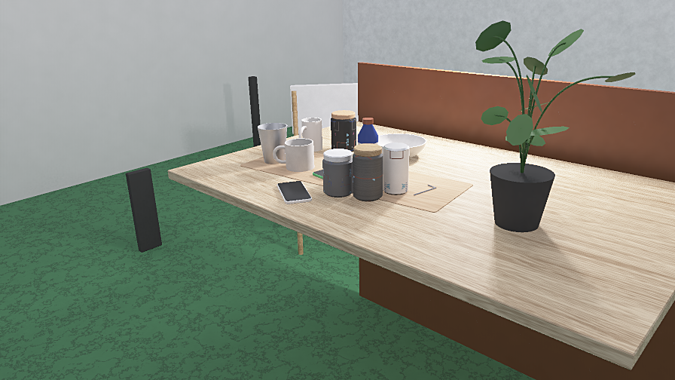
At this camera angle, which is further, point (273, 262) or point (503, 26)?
point (273, 262)

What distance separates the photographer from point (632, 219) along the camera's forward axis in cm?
118.2

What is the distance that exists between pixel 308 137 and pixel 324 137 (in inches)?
7.55

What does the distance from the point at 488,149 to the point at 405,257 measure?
2.648 ft

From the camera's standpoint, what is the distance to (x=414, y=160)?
1614 millimetres

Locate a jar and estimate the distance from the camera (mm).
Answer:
(337, 173), 1307 mm

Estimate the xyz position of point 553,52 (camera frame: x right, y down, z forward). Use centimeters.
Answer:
(42.8, -27.3, 104.7)

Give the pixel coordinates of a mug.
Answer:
(297,154)

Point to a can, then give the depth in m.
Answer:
(395, 168), 1.314 m

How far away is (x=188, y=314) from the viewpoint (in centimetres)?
236.1

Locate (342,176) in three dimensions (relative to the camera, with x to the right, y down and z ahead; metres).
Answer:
(0.012, -0.033, 1.312)

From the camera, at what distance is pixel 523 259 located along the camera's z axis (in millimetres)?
1016

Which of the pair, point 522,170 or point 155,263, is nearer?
point 522,170

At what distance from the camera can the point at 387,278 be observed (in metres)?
2.312

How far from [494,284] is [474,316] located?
1174 mm

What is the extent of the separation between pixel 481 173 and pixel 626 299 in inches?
25.80

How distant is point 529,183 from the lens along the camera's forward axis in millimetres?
1069

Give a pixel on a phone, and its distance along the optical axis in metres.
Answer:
[294,192], 1.358 metres

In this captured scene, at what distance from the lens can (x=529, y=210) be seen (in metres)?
1.102

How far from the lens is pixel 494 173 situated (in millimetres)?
1129

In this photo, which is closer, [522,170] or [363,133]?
[522,170]
